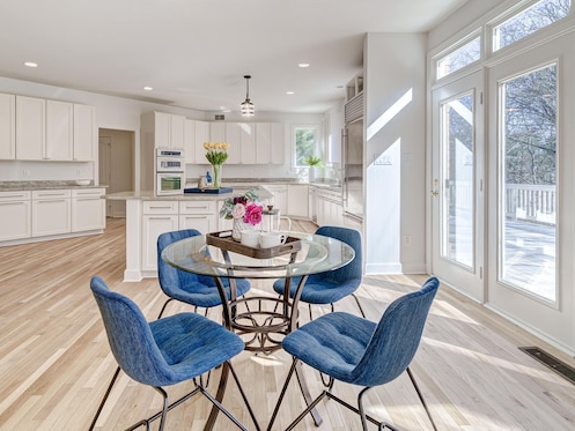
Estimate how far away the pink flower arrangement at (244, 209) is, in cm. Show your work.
Opposite edges: (220, 210), (263, 210)
Actual size ≈ 24.3 cm
Size in pixels = 263 − 220 = 43 px
Focal length ≈ 350 px
Distance = focal length × actual size / size in pixels = 350 × 24.3 / 43 = 197.8 cm
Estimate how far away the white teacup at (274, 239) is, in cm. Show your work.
Opposite edges: (258, 240), (285, 239)
Actual size ≈ 14.3 cm
Size in pixels = √((285 − 258)² + (240 − 239)²) = 27 px
Distance = focal length × actual size / size in pixels = 350 × 14.3 / 27 = 185.4 cm
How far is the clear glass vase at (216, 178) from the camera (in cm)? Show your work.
Opposite edges: (216, 164), (216, 188)
Actual size ≈ 29.9 cm
Size in pixels = 188 − 164 = 24 px
Distance = focal length × actual size / size in pixels = 350 × 29.9 / 24 = 436.0 cm
